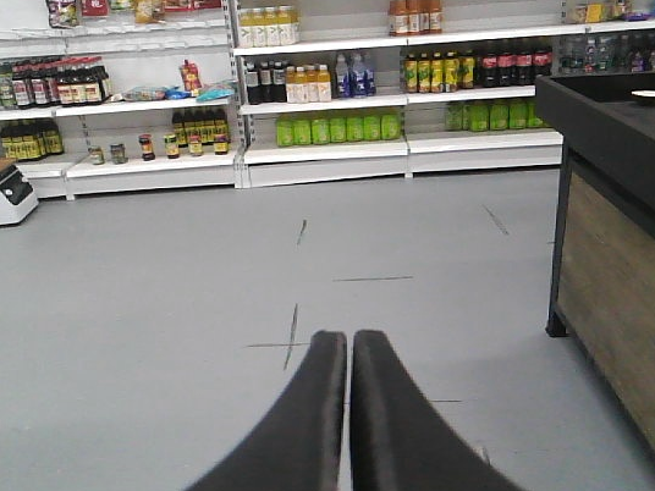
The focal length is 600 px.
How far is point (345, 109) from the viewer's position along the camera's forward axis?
332.0cm

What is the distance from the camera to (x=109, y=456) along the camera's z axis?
147.0cm

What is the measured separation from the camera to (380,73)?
11.229 feet

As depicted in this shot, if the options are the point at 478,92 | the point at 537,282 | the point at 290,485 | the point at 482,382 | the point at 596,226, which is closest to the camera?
the point at 290,485

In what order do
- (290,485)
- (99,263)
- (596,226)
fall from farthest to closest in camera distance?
(99,263) → (596,226) → (290,485)

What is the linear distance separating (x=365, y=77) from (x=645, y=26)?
4.687ft

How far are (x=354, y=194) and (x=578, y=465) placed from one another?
1.928m

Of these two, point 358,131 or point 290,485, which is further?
point 358,131

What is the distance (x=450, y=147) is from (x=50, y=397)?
2270 millimetres

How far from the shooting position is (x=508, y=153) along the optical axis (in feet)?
10.476

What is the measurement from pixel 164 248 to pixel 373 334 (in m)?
2.583

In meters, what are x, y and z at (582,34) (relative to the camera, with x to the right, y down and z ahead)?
(1.363, -1.131, 3.170)

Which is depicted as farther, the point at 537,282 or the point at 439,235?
the point at 439,235

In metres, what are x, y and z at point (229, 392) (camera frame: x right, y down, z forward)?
(-0.264, 0.396, 1.653)

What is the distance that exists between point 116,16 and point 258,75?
84.8 centimetres

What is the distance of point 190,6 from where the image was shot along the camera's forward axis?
3.251 m

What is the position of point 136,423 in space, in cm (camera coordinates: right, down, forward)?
(-48.3, 45.0, 157.3)

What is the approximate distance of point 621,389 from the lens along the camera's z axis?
1299 millimetres

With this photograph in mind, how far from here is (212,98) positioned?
315.9 centimetres

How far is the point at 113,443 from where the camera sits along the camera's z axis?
1.509 m

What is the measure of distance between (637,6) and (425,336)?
2.560m

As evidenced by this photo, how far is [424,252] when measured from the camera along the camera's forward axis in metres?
2.369

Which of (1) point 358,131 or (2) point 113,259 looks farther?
(1) point 358,131
